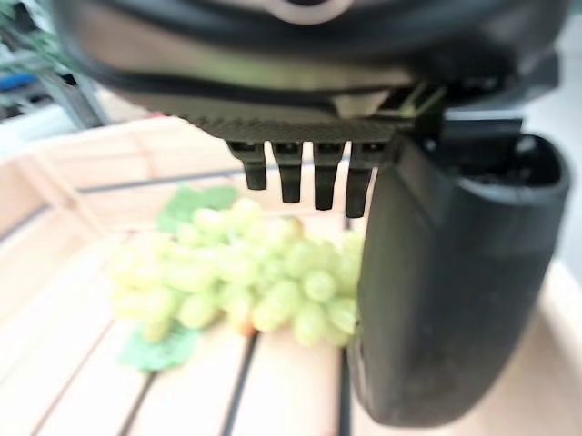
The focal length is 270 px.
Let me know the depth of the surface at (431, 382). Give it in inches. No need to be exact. Roughly 3 inches
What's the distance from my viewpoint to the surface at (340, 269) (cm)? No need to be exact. Roughly 19 centimeters
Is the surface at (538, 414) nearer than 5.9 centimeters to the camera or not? No
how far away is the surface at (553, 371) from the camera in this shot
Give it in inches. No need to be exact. Roughly 6 inches
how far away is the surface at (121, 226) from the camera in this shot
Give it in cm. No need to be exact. Roughly 36 centimeters
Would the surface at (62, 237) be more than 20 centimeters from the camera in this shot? Yes
